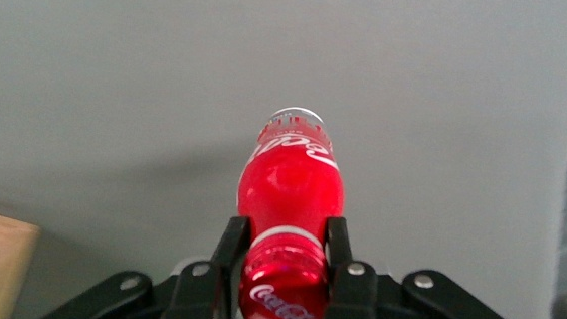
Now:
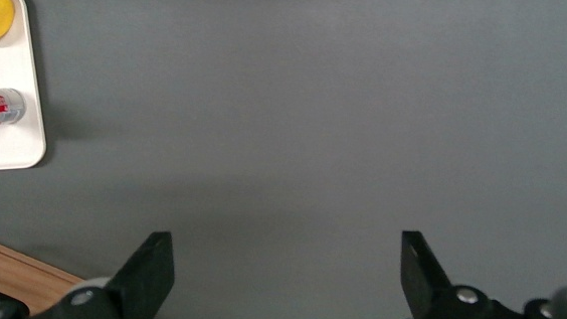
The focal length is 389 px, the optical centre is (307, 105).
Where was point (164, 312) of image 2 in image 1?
[69, 234]
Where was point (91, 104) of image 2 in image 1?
out of view
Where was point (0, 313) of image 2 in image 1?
on the gripper
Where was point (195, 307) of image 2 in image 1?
[101, 226]
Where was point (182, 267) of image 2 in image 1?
[83, 189]
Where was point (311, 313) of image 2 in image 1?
[216, 221]
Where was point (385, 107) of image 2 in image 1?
[273, 20]
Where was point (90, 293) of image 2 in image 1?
on the gripper
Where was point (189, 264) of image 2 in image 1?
[90, 185]
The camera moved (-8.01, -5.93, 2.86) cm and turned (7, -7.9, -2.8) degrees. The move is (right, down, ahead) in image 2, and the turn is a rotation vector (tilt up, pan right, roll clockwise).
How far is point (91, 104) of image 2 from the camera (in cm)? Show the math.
Match in image 1: out of view, so can't triangulate
Depth ≈ 57.0 cm
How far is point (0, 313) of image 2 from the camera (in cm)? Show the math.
Match in image 1: it moves with the camera, so can't triangulate
Depth ≈ 9.4 cm
